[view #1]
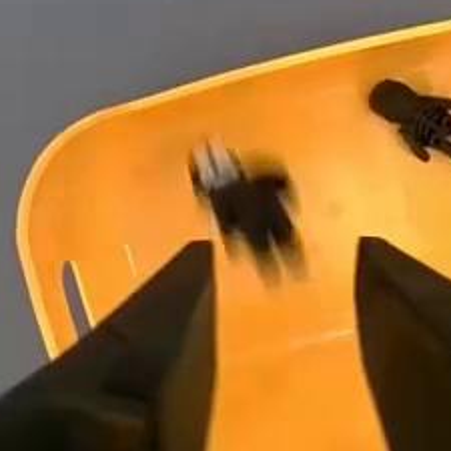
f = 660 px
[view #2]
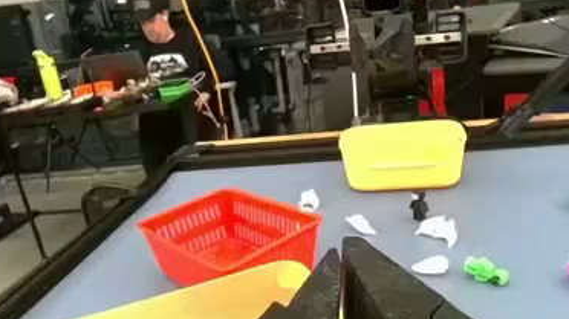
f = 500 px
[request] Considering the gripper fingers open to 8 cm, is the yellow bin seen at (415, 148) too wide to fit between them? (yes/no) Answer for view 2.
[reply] yes
